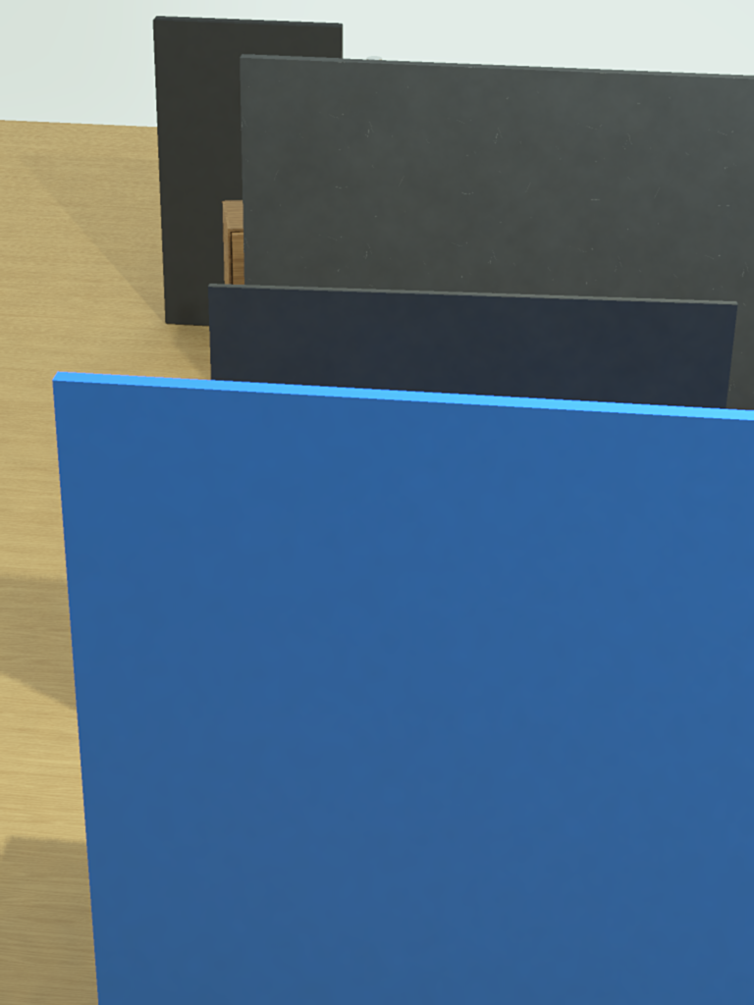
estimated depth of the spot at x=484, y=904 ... 195 cm
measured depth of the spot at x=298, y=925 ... 199 cm
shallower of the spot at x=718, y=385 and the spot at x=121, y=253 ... The spot at x=718, y=385
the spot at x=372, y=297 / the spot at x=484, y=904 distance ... 68 cm
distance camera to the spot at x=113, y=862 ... 198 cm
